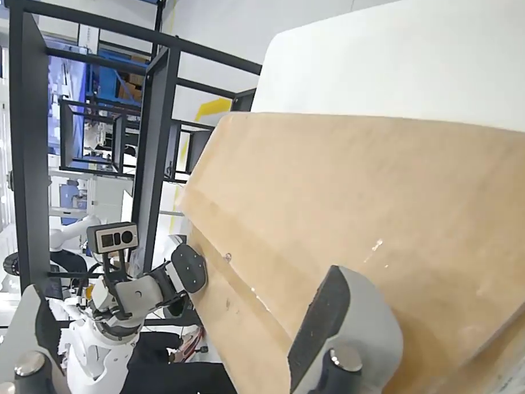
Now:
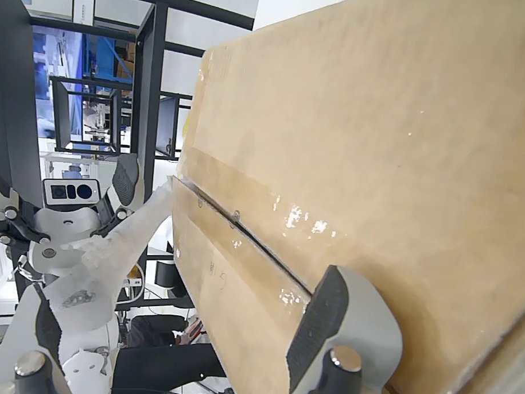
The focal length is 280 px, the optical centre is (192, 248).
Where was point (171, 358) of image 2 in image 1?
[167, 374]
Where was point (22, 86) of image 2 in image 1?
[37, 113]
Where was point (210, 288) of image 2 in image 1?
[223, 317]
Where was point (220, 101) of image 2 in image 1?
[236, 161]
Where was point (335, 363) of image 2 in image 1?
on the gripper
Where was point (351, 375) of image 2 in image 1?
on the gripper
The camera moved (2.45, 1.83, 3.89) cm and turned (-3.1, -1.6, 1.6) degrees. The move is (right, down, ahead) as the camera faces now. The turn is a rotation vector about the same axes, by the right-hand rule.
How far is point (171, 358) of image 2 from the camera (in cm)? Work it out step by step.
In image 1: (167, 374)
Lens distortion: small
Without the rotation = (167, 374) rotated by (3.1, 1.6, -1.6) degrees = (179, 357)
Parallax in x = 179 - 171 = 8 px, too small to triangulate
Depth by eye ~ 84.6 cm
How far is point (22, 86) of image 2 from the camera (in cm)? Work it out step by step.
In image 1: (37, 113)
Lens distortion: too large to triangulate
Depth by eye ~ 65.2 cm
